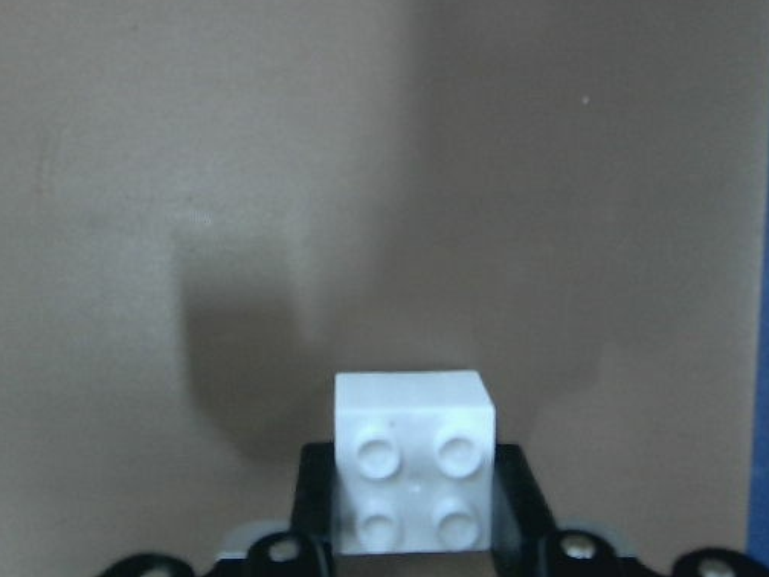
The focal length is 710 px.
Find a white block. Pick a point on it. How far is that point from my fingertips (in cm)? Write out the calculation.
Where the fingertips would meet: pixel (418, 479), depth ≈ 16.0 cm
White block: pixel (415, 432), depth ≈ 14.8 cm
Ahead = object depth − fingertip depth = 14.8 − 16.0 = -1.2 cm
Right of the fingertips ≈ -0.2 cm
Down from the fingertips ≈ -1.4 cm
Total distance = √(ahead² + right² + down²) = √((-1.2)² + (-0.2)² + (-1.4)²) = 1.9 cm
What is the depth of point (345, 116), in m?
0.16
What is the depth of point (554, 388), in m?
0.17
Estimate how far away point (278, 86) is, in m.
0.16
